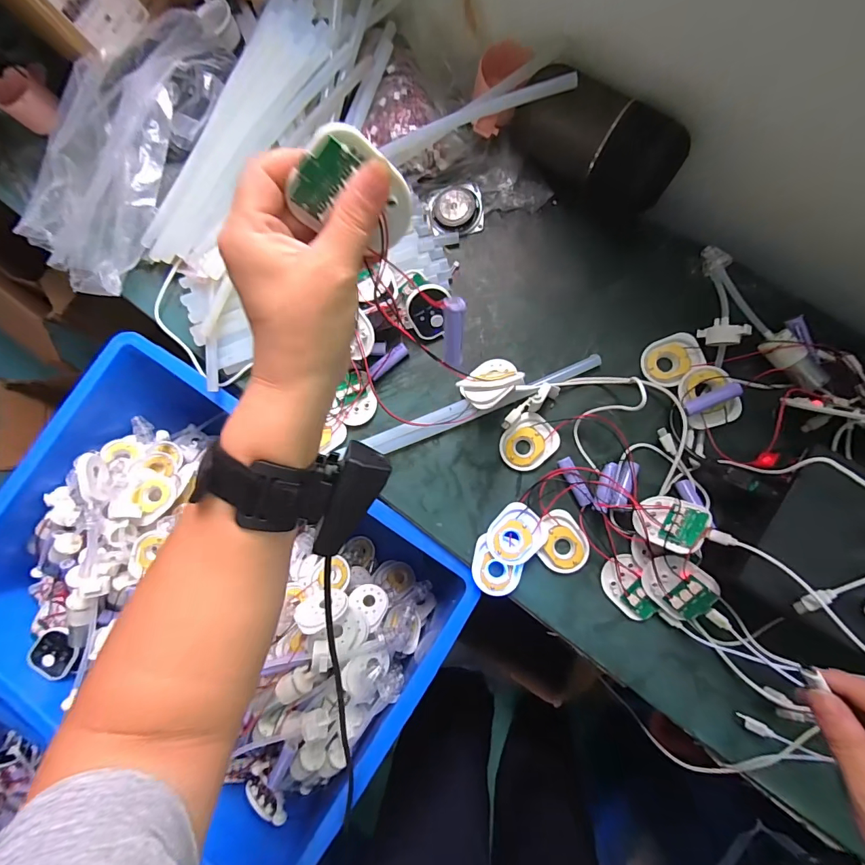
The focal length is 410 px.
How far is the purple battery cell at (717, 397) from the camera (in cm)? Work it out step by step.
Edge pixels: (685, 411), (741, 385)
Actual size ≈ 5.7 cm
Size in pixels = √((741 - 685)² + (411 - 385)²) = 62 px
Depth = focal length × actual size / size in pixels = 410 × 5.7 / 62 = 37.7 cm
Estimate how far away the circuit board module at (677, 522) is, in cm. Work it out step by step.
Edge pixels: (633, 511), (707, 536)
Actual size ≈ 6.8 cm
Size in pixels = √((707 - 633)² + (536 - 511)²) = 78 px
Depth = focal length × actual size / size in pixels = 410 × 6.8 / 78 = 35.7 cm
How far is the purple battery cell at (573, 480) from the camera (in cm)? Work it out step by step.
Edge pixels: (563, 458), (589, 507)
Actual size ≈ 5.5 cm
Size in pixels = √((589 - 563)² + (507 - 458)²) = 55 px
Depth = focal length × actual size / size in pixels = 410 × 5.5 / 55 = 41.0 cm
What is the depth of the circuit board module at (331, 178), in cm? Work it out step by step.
Edge pixels: (299, 163), (409, 226)
Actual size ≈ 6.2 cm
Size in pixels = √((409 - 299)² + (226 - 163)²) = 127 px
Depth = focal length × actual size / size in pixels = 410 × 6.2 / 127 = 20.0 cm
